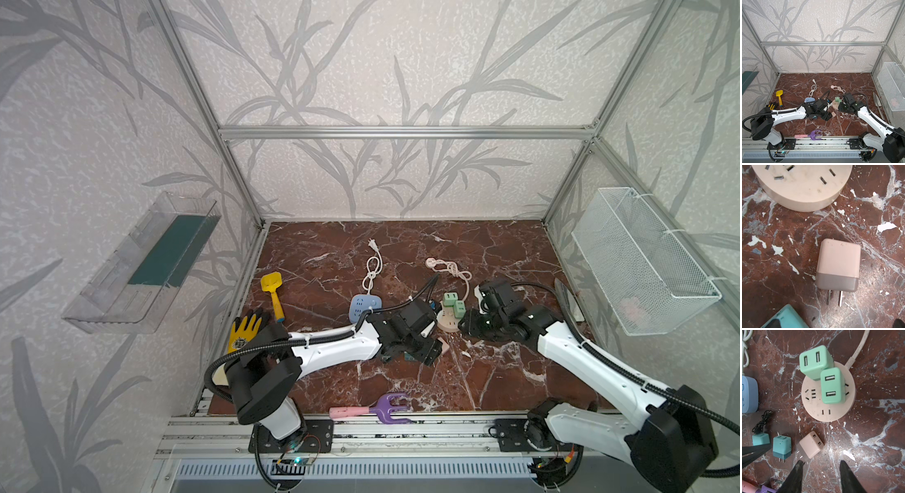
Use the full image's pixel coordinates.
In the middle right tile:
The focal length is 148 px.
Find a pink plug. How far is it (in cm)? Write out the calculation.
Position in the image: (838, 264)
Opposite edges: (816, 270), (859, 275)
Apparent size = √((859 − 816)² + (275 − 270)²) = 43 px
Real size ≈ 4.3 cm
Depth = focal length × real size ÷ apparent size = 148 × 4.3 ÷ 43 = 14.8 cm
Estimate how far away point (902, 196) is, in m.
0.201
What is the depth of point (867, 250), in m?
0.181
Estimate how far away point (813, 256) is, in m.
0.165
